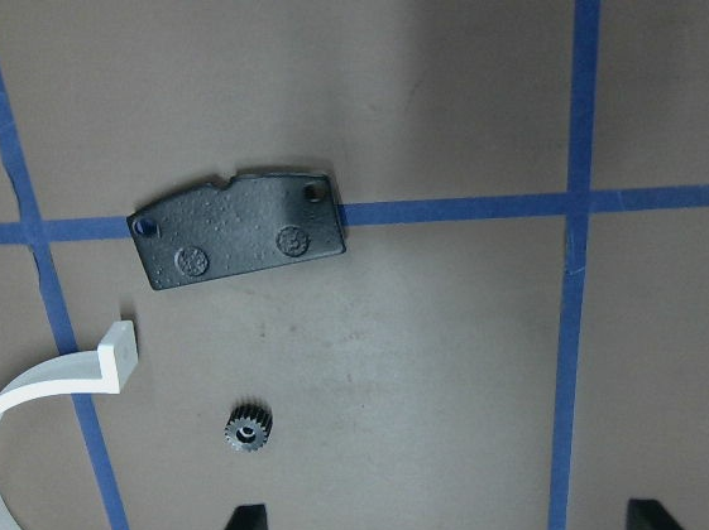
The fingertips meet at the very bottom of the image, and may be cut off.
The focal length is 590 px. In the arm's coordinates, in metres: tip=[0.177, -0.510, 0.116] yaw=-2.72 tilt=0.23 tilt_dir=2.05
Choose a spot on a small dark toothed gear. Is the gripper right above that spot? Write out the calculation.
Small dark toothed gear: at (249, 423)
Spot straight below the gripper: (420, 333)
Gap right in the picture ≈ -0.085 m
Gap up in the picture ≈ -0.041 m
Picture right, in the arm's axes = (cos(yaw), sin(yaw)) = (cos(-2.72), sin(-2.72)) = (-0.912, -0.409)
Picture up, in the arm's axes = (-sin(yaw), cos(yaw)) = (0.409, -0.912)
Move = gap right · picture right + gap up · picture up = -0.085 · (-0.912, -0.409) + (-0.041) · (0.409, -0.912) = (0.061, 0.072) m
New position = tip + move = (0.177, -0.510) + (0.061, 0.072) = (0.238, -0.438) m
Distance to move = √(0.061² + 0.072²) = 0.094 m
Lined up (within 0.02 m)? 0.094 ≥ 0.02, so no
